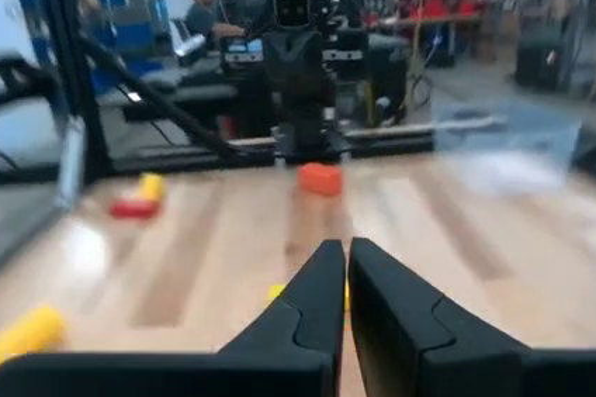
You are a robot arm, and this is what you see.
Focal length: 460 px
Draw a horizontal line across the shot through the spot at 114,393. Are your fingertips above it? yes
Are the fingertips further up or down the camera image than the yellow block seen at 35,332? up
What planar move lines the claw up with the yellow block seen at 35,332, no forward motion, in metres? 0.22 left and 0.18 down
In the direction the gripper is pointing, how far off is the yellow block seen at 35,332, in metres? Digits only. 0.20
